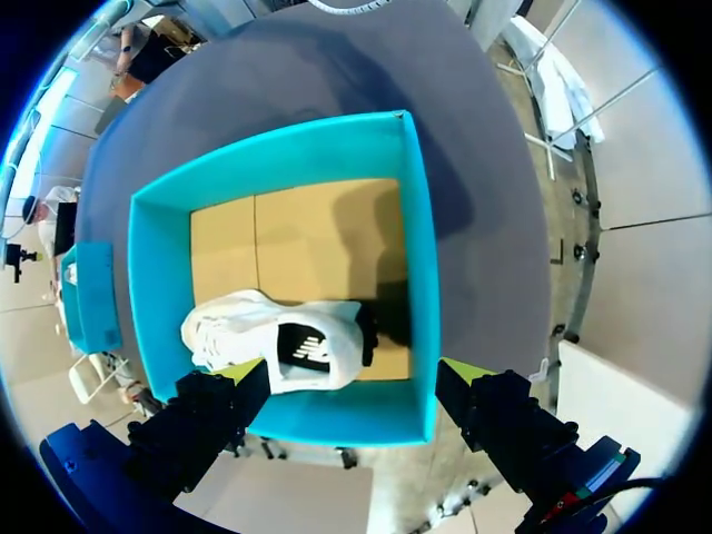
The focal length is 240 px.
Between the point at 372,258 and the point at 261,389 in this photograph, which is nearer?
the point at 261,389

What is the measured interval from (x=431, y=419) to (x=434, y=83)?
47.1 centimetres

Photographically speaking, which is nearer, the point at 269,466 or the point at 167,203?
the point at 167,203

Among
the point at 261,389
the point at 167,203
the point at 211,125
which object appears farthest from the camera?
the point at 211,125

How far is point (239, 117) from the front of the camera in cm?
33.3

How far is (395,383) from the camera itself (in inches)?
11.63

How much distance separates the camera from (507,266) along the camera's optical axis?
286mm

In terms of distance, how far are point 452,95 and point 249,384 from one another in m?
0.45

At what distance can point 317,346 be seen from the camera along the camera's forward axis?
27.6cm

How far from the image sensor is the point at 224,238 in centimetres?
33.5

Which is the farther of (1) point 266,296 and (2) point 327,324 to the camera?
(1) point 266,296

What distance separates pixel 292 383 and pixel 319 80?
1.537 feet

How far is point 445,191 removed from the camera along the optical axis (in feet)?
0.97

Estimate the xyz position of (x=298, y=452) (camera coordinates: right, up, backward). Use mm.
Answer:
(-366, -1187, -1187)

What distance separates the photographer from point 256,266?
32.9 cm

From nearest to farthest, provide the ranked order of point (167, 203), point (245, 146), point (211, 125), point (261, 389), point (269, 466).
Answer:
point (261, 389) → point (245, 146) → point (167, 203) → point (211, 125) → point (269, 466)

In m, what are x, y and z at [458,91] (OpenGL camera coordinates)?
(0.178, 0.308, -0.283)

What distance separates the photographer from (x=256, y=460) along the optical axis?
106.5 centimetres

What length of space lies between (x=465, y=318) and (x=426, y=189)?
0.682 feet

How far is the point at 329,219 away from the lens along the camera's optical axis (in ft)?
1.03

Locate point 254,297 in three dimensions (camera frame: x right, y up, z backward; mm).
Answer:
(-139, -35, -305)

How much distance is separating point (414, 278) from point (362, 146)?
5.74 inches

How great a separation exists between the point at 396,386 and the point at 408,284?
0.14m
